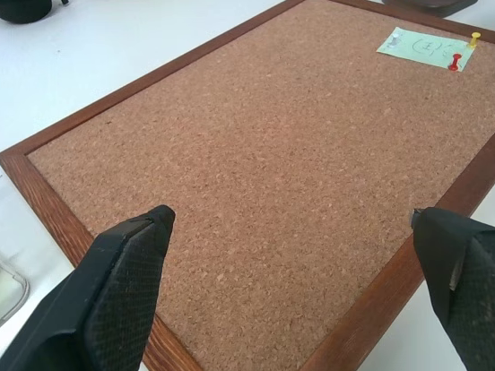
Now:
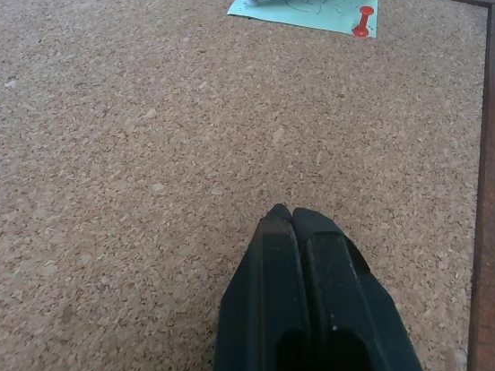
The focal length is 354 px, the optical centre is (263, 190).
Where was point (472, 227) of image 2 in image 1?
[470, 159]
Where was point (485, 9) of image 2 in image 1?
out of view
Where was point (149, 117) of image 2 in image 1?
[328, 96]
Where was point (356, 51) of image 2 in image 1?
[445, 78]
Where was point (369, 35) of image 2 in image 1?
[458, 70]
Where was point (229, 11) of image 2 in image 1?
[377, 50]
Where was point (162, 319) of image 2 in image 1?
[324, 161]
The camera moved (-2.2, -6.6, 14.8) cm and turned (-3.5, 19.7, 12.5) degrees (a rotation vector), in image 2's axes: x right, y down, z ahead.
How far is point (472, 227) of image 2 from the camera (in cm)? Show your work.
In image 1: (470, 159)
Lens distortion: small
With the camera's turn undone = (470, 159) rotated by (3.5, -19.7, -12.5) degrees = (319, 115)
Parallax in x = 319 − 472 = -153 px
Pixels from centre = 319 − 263 = 56 px
Depth = (focal length × move right − pixels from centre × move ahead) / parallax = (354 × (-2.2) − 56 × 14.8) / (-153) = (-778.8 − 828.8) / (-153) = -1607.6 / (-153) = 10.5 cm
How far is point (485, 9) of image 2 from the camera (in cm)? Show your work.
In image 1: out of view, so can't triangulate
Estimated depth ≈ 19.1 cm
